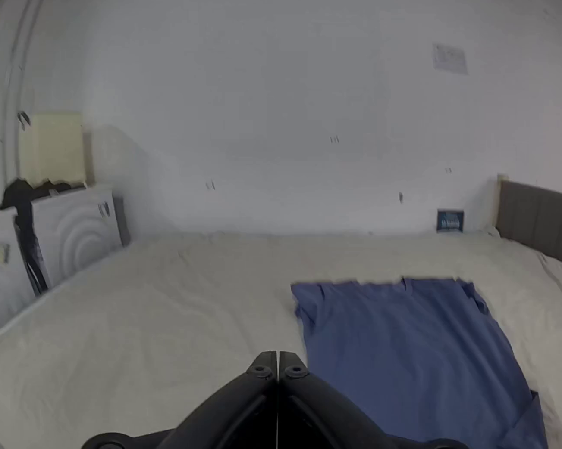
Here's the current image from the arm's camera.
what is distance of the surface at (330, 69) to the camera
~104.2 centimeters

distance from camera to the surface at (467, 213)?
~110.4 centimeters

Is the surface at (391, 74) more than 200 centimeters from where the picture was taken?
No

